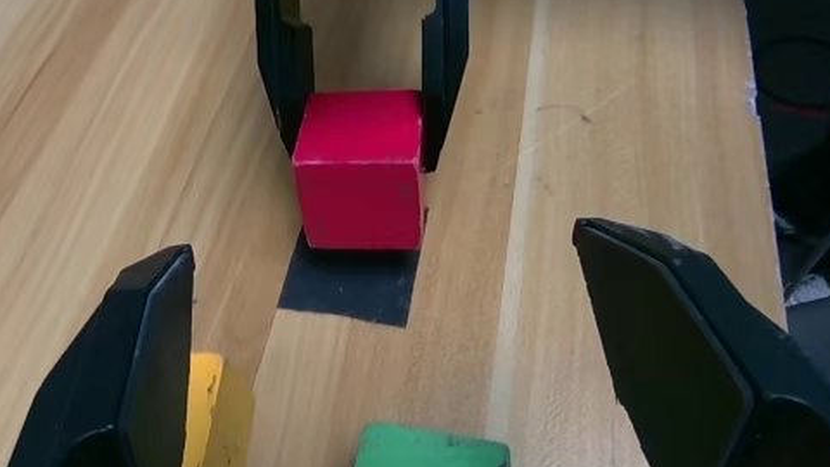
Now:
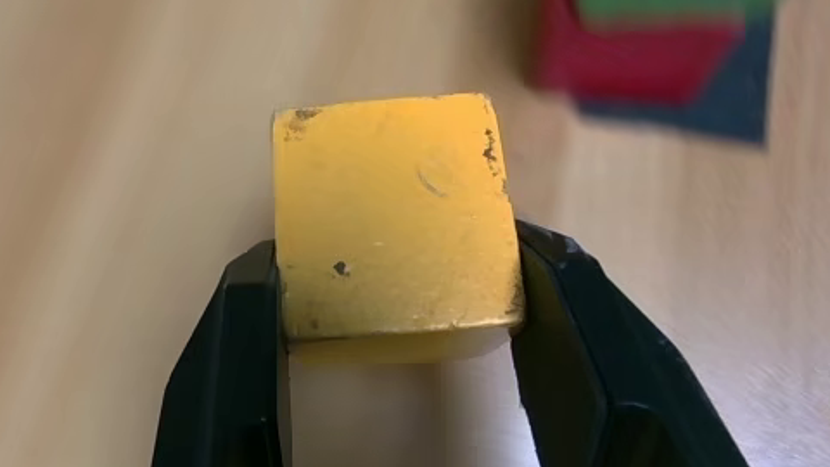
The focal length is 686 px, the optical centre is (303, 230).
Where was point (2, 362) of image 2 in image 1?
out of view
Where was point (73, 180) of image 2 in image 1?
out of view
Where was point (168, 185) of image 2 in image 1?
out of view
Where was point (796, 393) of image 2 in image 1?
out of view
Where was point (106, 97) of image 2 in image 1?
out of view
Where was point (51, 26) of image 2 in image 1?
out of view
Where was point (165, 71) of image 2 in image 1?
out of view
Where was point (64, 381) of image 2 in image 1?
out of view
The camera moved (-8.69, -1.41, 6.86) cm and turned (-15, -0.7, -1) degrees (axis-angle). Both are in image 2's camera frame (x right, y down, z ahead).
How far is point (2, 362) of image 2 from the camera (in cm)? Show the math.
In image 1: out of view, so can't triangulate
Depth ≈ 19.0 cm
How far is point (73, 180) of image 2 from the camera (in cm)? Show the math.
In image 1: out of view, so can't triangulate
Depth ≈ 20.9 cm
